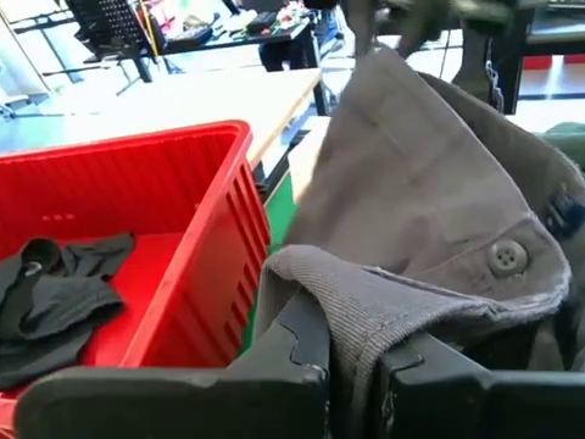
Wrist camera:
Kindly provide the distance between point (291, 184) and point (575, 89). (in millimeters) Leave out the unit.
2311
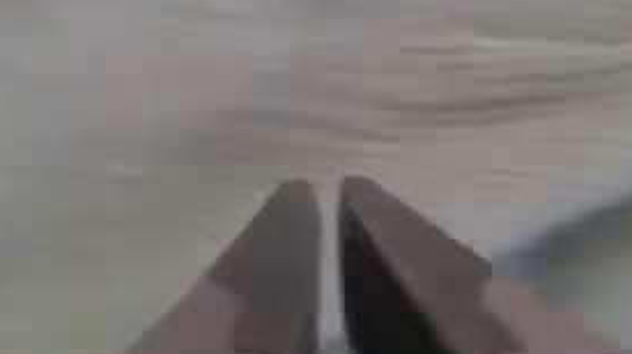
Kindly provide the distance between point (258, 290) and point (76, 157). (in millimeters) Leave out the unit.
131
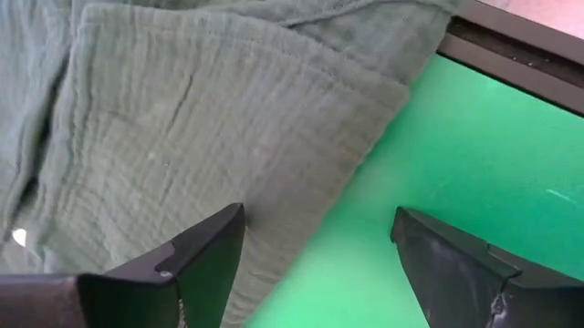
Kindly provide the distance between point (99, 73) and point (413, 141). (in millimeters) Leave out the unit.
133
